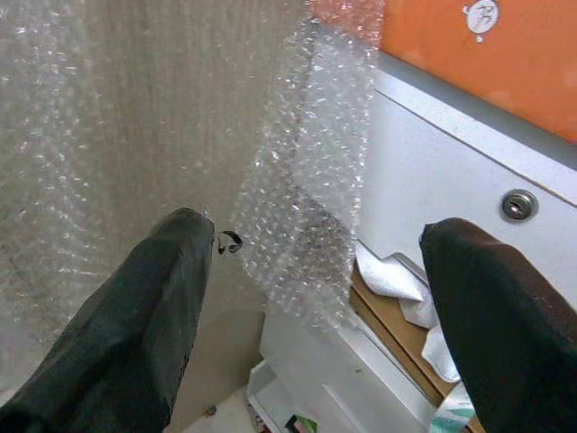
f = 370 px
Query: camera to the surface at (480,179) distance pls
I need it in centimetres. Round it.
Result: 25 centimetres
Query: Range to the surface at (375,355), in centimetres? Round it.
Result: 41 centimetres
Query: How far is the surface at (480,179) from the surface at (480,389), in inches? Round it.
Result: 8 inches
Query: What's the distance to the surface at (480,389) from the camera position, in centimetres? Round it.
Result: 7 centimetres
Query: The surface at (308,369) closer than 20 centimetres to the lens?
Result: No
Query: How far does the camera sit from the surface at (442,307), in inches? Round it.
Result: 4 inches
